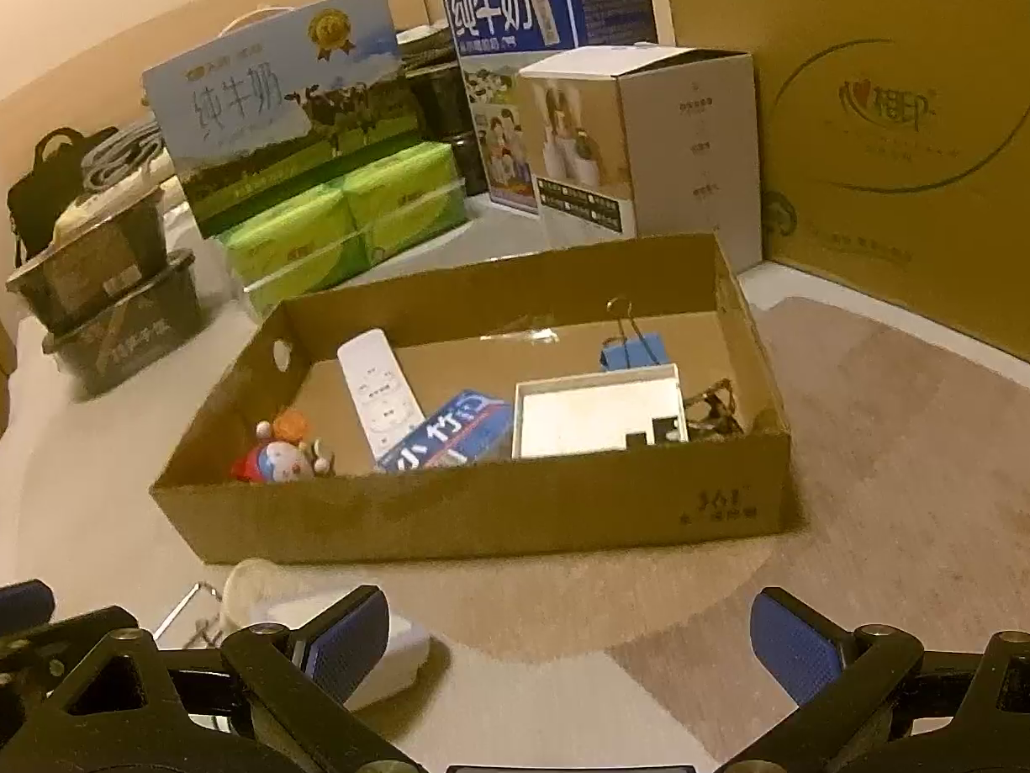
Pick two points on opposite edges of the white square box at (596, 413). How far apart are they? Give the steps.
True span ≈ 8.9 cm
Opposite edges: (513, 425), (682, 401)
Apparent span = √((682 − 513)² + (425 − 401)²) = 171 px
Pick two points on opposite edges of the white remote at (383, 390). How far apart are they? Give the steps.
True span ≈ 3.9 cm
Opposite edges: (354, 405), (406, 380)
Apparent span = √((406 − 354)² + (405 − 380)²) = 58 px
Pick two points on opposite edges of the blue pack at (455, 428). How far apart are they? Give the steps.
True span ≈ 6.3 cm
Opposite edges: (399, 441), (511, 417)
Apparent span = √((511 − 399)² + (441 − 417)²) = 115 px
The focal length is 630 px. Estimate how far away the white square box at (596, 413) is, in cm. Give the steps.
Depth = focal length × true span ÷ apparent span = 630 × 8.9 ÷ 171 = 32.8 cm
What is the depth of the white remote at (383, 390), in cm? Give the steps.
Depth = focal length × true span ÷ apparent span = 630 × 3.9 ÷ 58 = 42.4 cm
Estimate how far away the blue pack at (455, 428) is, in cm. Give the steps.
Depth = focal length × true span ÷ apparent span = 630 × 6.3 ÷ 115 = 34.5 cm
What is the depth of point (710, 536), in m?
0.291
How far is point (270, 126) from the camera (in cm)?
52.8
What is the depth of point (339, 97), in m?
0.556
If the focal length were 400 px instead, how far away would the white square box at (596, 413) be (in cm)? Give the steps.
Depth = focal length × true span ÷ apparent span = 400 × 8.9 ÷ 171 = 20.8 cm
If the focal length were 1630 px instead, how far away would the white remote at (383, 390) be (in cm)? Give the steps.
Depth = focal length × true span ÷ apparent span = 1630 × 3.9 ÷ 58 = 109.6 cm
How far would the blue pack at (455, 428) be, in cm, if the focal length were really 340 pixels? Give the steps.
Depth = focal length × true span ÷ apparent span = 340 × 6.3 ÷ 115 = 18.6 cm
